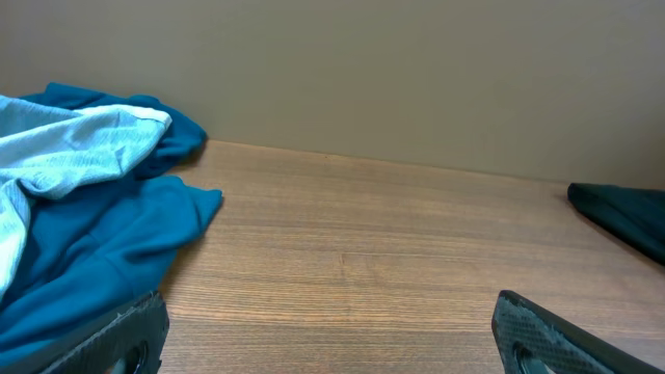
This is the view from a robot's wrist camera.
Which side edge of the frame is the teal cloth near column 104, row 249 closest to: right or left?
Answer: left
Placing a thin print of this photo face down on a lightbox and looking down through the paper, which side would the denim near column 72, row 145 appear on: right or left?
Answer: right
Measuring sideways from the denim near column 72, row 145, which edge of the frame, left or right, could a ruler reach only in the longest distance?
Answer: right
